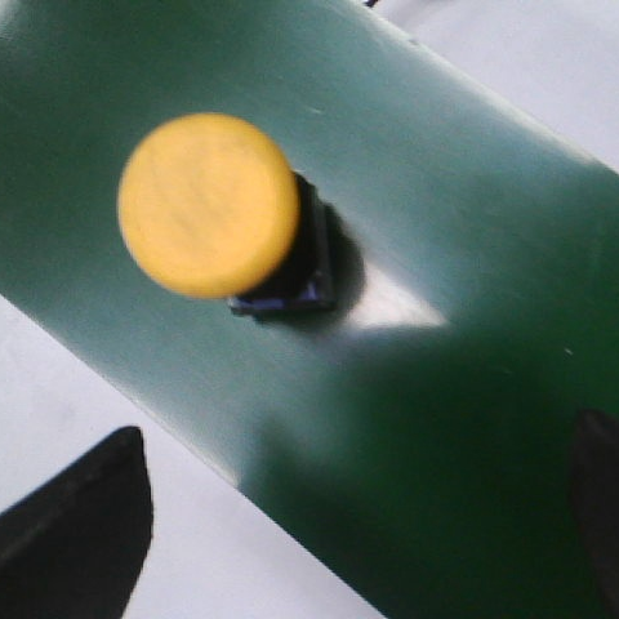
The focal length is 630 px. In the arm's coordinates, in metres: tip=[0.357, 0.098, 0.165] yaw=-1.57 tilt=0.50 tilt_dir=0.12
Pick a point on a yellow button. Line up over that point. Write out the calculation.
Yellow button: pixel (209, 200)
Where the gripper would land: (384, 435)
Offset right in the picture: about -0.032 m
Offset up in the picture: about 0.053 m
Picture right, in the arm's axes = (cos(yaw), sin(yaw)) = (cos(-1.57), sin(-1.57)) = (0.001, -1.000)
Picture up, in the arm's axes = (-sin(yaw), cos(yaw)) = (1.000, 0.001)
Move = offset right * picture right + offset up * picture up = -0.032 * (0.001, -1.000) + 0.053 * (1.000, 0.001) = (0.053, 0.032) m
Goal = tip + move = (0.357, 0.098) + (0.053, 0.032) = (0.410, 0.130) m
Distance to move = sqrt(0.053^2 + 0.032^2) = 0.062 m
Lined up before the move (within 0.02 m)? 0.062 >= 0.02, so no
